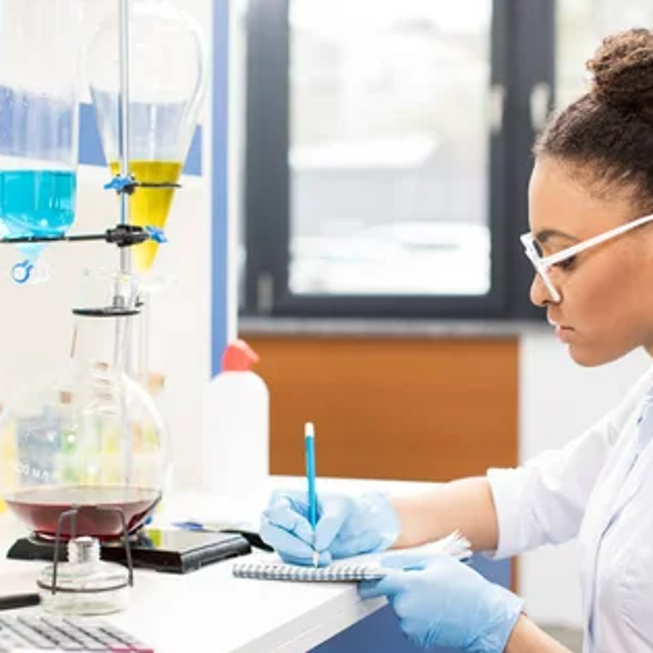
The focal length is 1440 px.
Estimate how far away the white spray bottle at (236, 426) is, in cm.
191.4
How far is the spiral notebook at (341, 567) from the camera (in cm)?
136.2
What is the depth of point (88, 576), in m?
1.25
